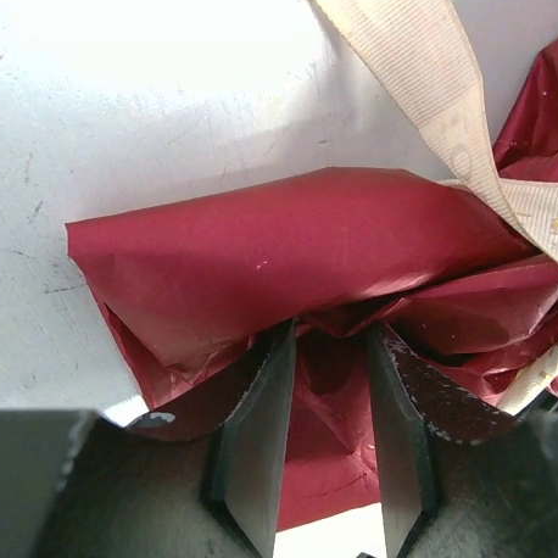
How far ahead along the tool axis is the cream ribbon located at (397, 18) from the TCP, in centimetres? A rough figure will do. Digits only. 4
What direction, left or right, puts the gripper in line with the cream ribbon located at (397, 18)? right
